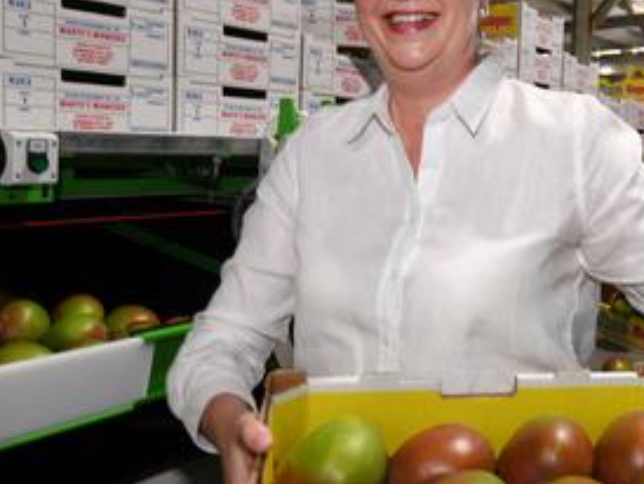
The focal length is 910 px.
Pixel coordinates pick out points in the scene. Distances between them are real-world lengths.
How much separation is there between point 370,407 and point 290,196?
42 centimetres

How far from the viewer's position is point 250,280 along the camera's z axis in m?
1.53

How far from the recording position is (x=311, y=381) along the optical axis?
1243mm

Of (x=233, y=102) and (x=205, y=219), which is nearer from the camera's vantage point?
(x=233, y=102)

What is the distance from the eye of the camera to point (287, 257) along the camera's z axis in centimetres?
154

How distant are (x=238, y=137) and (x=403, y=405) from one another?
1.74 metres

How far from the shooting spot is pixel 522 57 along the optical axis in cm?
491

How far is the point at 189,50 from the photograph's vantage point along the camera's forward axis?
9.04 feet

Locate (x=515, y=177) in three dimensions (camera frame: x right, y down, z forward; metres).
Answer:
(0.30, -0.10, 1.41)

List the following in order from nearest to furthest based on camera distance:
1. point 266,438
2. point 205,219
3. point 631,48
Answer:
point 266,438, point 205,219, point 631,48

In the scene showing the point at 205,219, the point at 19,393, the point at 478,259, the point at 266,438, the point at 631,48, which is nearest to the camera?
the point at 266,438

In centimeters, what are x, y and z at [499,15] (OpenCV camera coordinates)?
(99, -126, 504)

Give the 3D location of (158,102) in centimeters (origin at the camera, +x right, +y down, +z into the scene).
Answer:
(-47, -40, 268)

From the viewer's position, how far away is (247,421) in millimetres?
1122

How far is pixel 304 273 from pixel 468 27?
49 centimetres

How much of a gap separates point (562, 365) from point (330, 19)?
7.66ft

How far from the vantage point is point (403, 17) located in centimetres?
146

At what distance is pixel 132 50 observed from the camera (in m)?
2.60

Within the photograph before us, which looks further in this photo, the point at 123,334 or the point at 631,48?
the point at 631,48

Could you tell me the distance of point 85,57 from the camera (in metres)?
2.47

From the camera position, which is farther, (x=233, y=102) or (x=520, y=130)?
(x=233, y=102)

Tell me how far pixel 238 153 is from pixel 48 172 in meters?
0.80

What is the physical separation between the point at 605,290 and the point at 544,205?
155 inches
